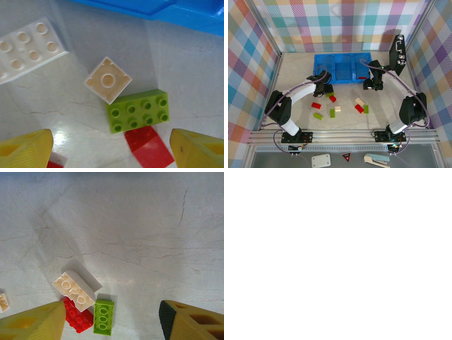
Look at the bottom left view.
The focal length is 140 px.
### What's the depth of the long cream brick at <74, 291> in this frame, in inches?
Maybe 8.1 in.

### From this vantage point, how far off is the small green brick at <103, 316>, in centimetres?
Maybe 22.4 cm.

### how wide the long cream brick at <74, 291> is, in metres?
It's about 0.035 m across.

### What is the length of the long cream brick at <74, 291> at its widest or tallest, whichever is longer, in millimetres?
It comes to about 64 mm.

